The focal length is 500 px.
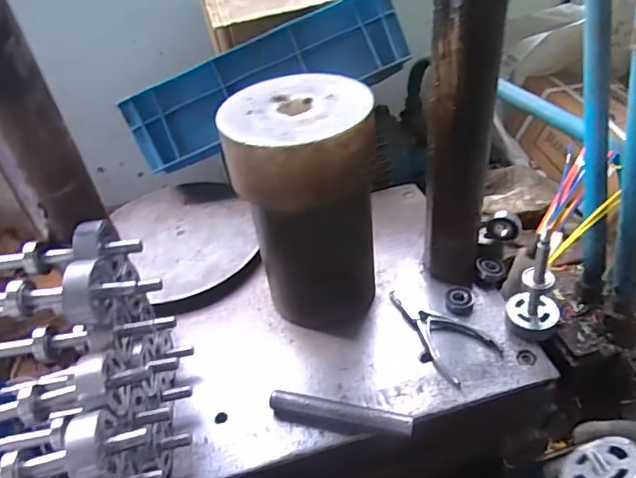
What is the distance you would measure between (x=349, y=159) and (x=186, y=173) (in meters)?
0.760

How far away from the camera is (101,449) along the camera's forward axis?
13.71 inches

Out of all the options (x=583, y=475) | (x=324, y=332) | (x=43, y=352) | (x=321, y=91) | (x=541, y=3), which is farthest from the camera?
(x=541, y=3)

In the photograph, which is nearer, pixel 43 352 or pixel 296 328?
pixel 43 352

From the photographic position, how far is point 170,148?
0.765 meters

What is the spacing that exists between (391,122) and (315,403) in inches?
25.08

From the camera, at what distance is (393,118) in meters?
0.976

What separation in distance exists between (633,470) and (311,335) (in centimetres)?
34.9

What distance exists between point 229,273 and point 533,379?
37.4cm

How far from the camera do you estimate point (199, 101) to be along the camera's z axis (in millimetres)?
754

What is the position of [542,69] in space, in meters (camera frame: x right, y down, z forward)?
(0.514, -0.388, 1.152)

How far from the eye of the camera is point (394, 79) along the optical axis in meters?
0.945

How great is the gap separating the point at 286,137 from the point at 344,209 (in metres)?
0.096

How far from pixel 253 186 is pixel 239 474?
268 mm

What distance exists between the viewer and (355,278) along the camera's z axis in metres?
0.551

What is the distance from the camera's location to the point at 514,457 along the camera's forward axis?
560 millimetres

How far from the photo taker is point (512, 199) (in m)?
0.798

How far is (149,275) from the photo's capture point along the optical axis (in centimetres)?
66.2

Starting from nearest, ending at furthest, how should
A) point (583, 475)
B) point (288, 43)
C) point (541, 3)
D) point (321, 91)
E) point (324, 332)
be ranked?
point (583, 475) → point (321, 91) → point (324, 332) → point (288, 43) → point (541, 3)

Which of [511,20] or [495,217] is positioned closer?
[495,217]

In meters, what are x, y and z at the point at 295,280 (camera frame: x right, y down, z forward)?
(-0.025, 0.046, 0.564)

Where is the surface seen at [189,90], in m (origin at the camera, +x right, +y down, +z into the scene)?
(-0.191, -0.220, 0.747)

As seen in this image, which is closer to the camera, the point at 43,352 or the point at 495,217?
the point at 43,352
